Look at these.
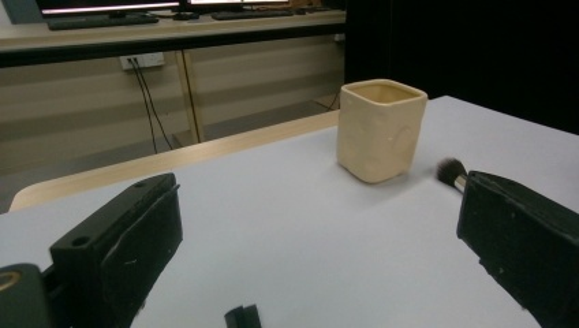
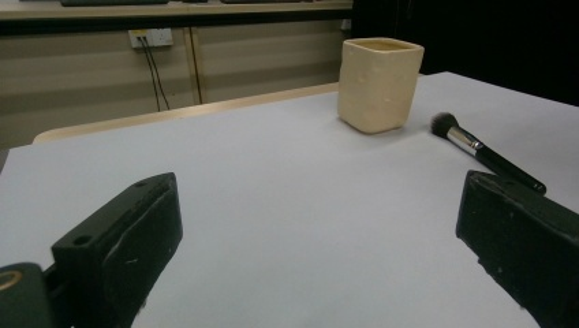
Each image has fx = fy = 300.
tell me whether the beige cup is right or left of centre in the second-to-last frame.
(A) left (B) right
(B)

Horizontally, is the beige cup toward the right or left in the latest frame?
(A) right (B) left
(A)

